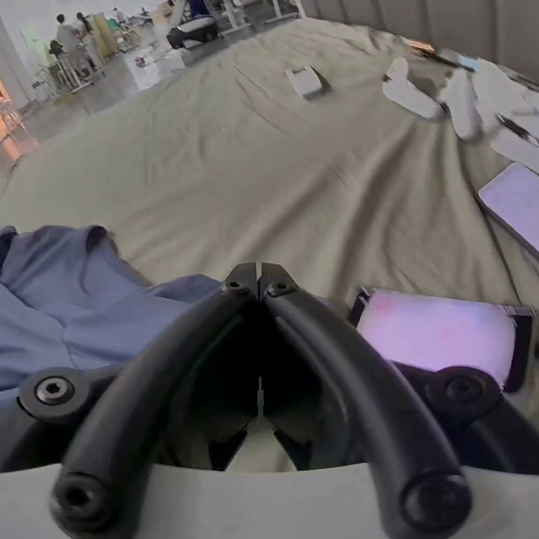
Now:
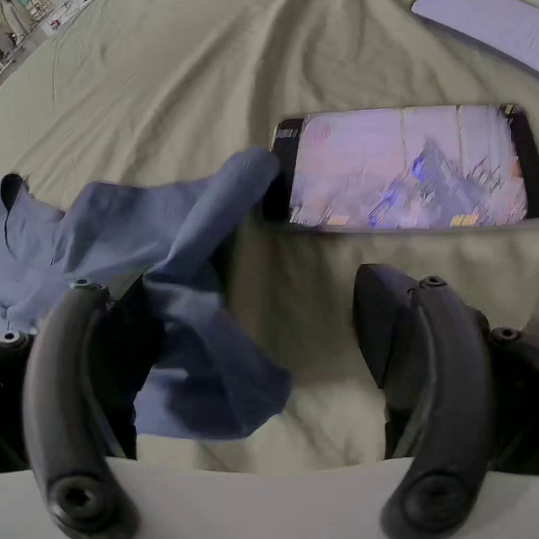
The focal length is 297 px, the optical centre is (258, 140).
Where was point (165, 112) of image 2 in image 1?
[262, 243]
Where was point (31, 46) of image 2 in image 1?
[114, 77]
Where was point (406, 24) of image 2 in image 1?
[471, 211]
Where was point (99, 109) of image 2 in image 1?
[197, 210]
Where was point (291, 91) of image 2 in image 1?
[369, 260]
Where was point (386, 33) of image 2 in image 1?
[453, 220]
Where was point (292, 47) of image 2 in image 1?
[376, 215]
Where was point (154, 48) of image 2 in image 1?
[254, 167]
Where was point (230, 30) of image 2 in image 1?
[326, 176]
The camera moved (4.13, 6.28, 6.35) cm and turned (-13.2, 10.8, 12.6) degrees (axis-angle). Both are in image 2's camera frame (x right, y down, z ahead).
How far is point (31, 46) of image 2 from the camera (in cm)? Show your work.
In image 1: (114, 77)
Lens distortion: too large to triangulate
Estimated depth ≈ 384.0 cm
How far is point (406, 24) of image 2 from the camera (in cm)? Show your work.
In image 1: (471, 211)
Lens distortion: too large to triangulate
Estimated depth ≈ 20.2 cm
